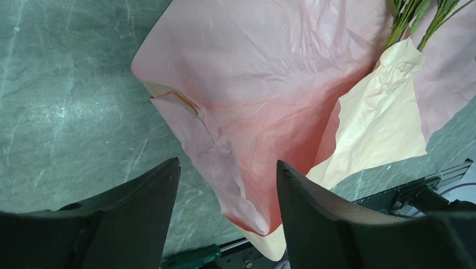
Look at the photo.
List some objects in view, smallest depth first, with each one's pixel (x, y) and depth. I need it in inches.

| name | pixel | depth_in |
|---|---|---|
| pink wrapping paper | [244, 87] | 9.8 |
| green plant stem | [402, 21] | 10.7 |
| green plant stem | [440, 18] | 11.5 |

